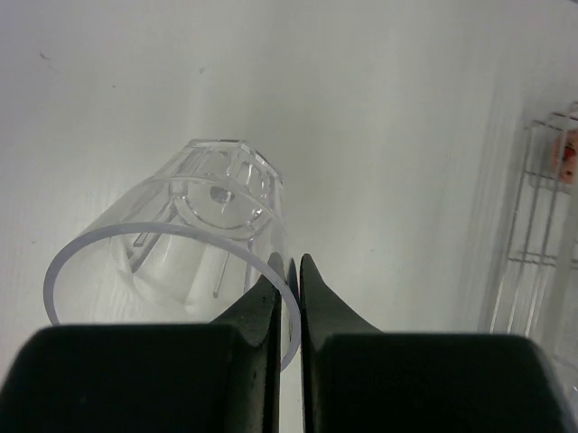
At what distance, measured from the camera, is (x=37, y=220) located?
307 mm

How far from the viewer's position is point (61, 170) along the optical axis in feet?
1.012

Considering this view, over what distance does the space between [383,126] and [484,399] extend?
0.389 meters

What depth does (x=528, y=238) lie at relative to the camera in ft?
1.535

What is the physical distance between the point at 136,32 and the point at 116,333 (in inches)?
13.95

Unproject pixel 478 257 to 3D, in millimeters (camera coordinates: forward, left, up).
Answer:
(446, -234, -50)

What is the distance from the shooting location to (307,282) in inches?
4.35

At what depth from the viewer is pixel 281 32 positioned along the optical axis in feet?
1.150

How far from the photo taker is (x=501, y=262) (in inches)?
18.05

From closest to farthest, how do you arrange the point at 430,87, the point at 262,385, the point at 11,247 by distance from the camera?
1. the point at 262,385
2. the point at 11,247
3. the point at 430,87

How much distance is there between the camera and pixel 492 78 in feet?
1.404

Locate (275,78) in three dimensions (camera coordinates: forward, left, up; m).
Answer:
(0.353, 0.018, 0.139)

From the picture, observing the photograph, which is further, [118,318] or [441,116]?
[441,116]

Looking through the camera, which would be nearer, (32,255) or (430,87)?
(32,255)

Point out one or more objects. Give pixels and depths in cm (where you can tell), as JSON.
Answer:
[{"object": "tumbler", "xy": [185, 239]}, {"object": "white table", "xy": [378, 109], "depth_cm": 38.8}]

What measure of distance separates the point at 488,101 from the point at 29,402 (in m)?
0.501

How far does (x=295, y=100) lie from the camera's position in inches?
14.22

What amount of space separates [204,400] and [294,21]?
1.269 ft
